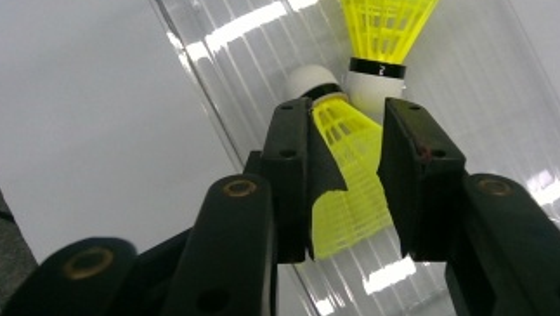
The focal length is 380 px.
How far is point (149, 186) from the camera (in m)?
0.18
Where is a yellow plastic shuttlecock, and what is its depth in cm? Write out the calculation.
Location: (351, 216)
Endpoints: (327, 69), (356, 242)
Size in the image = sqrt((356 - 327)**2 + (242 - 69)**2) = 175 px
Actual size ~ 8.4 cm
Distance from the camera = focal length * actual size / size in the image = 380 * 8.4 / 175 = 18.2 cm
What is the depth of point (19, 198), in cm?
18.1
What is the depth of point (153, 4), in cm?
18.6
